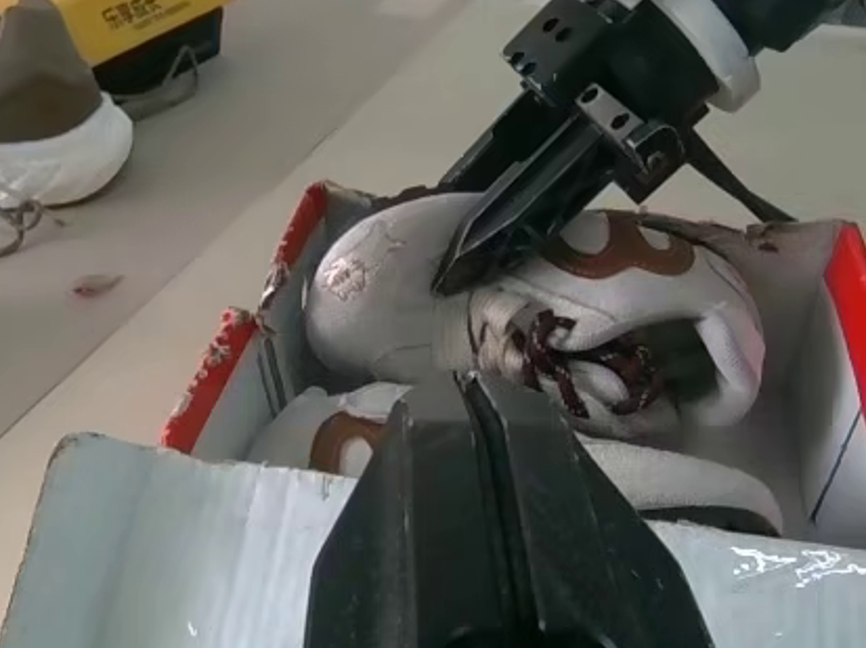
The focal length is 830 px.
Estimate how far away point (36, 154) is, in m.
0.412
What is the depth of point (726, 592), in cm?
11.8
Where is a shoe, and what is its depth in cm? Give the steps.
Position in the image: (632, 326)
Endpoints: (314, 274), (761, 348)
Apparent size = sqrt((761 - 314)^2 + (348 - 274)^2) = 453 px
Actual size: about 14.3 cm
Distance = focal length * actual size / apparent size = 830 * 14.3 / 453 = 26.2 cm
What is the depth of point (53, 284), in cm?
38.3
